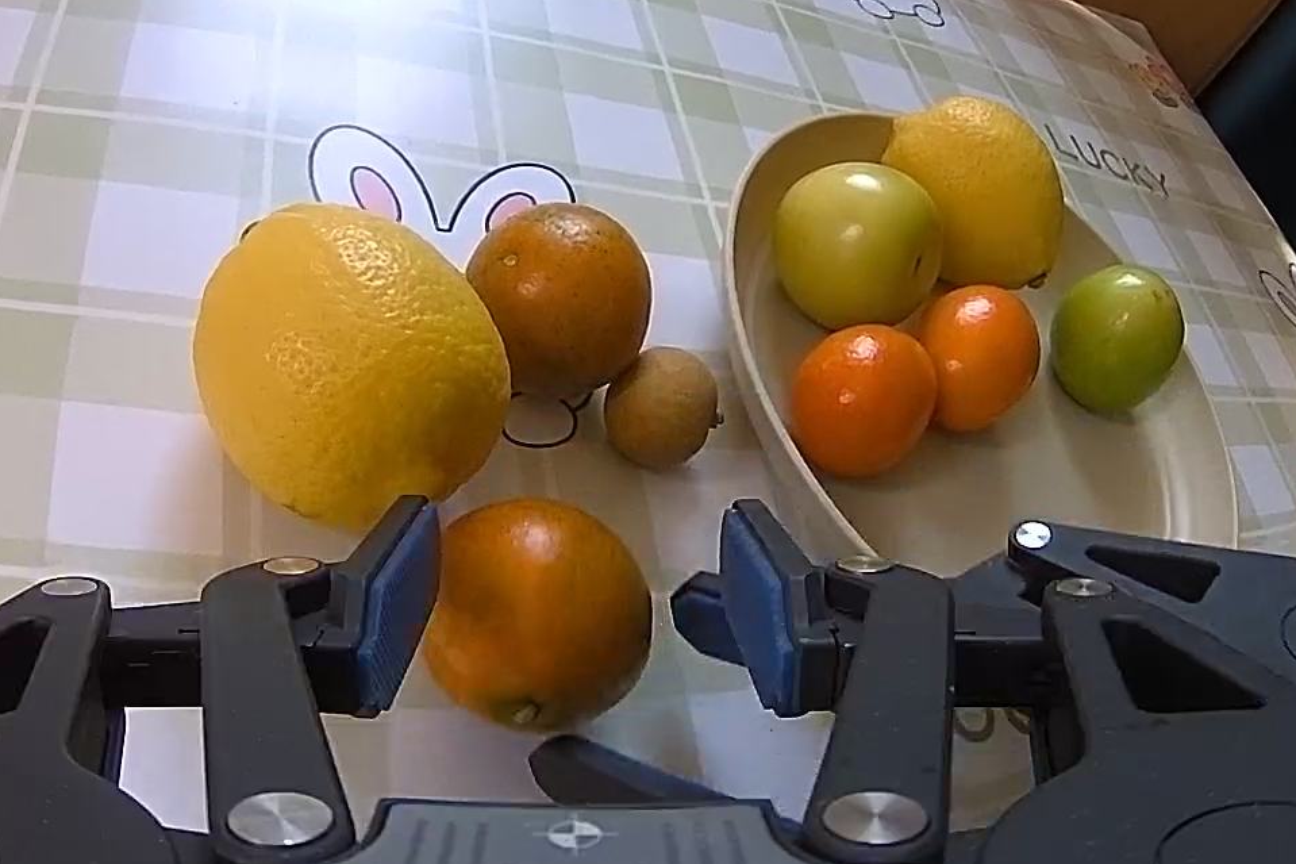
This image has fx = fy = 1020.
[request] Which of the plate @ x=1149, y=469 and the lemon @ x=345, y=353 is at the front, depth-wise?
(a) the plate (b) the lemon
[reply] (b) the lemon
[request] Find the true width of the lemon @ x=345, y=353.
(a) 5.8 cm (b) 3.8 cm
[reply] (a) 5.8 cm
